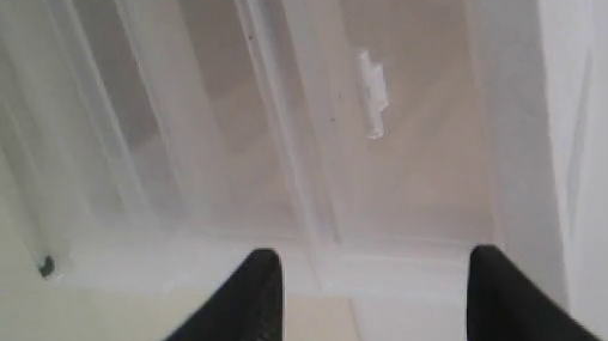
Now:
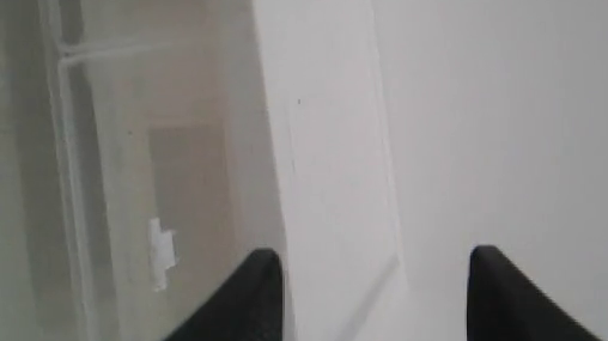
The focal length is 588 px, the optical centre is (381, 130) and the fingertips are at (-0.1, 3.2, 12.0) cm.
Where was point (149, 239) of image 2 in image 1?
[360, 77]
